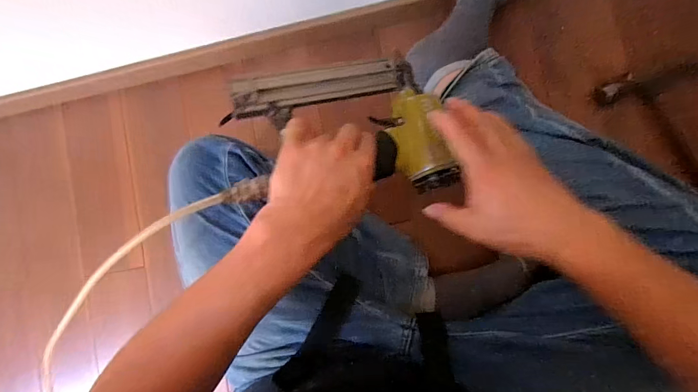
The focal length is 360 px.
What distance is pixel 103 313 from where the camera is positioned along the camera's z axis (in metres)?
0.624

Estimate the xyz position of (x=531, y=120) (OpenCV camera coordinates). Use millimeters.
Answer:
(242, -100, 482)

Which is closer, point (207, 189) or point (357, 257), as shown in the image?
point (207, 189)

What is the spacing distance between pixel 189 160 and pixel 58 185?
0.460 metres

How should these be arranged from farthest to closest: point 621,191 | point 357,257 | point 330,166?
point 357,257 > point 621,191 > point 330,166

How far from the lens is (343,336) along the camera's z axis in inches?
17.13

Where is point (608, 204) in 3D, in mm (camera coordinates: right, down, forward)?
(302, 10, 424)

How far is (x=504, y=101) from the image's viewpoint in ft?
1.641

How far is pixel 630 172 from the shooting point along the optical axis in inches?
17.05

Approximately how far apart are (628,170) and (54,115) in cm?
98.5

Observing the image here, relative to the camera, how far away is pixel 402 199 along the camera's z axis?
56.9 centimetres

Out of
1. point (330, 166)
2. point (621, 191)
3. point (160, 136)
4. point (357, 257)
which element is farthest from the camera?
point (160, 136)

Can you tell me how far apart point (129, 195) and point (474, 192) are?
0.645m

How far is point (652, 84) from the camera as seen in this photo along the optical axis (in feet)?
1.786

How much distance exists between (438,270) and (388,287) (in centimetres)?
7.9

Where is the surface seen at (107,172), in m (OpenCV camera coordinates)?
(-0.473, -0.045, 0.713)

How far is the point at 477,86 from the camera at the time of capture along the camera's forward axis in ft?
1.653

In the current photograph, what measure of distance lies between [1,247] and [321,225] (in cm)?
80.6

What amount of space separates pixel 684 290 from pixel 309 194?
0.308 m

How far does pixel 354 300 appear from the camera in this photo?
0.464 m

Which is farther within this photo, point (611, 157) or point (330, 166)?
point (611, 157)

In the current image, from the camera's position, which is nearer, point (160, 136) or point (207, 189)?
point (207, 189)

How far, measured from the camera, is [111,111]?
70.5cm
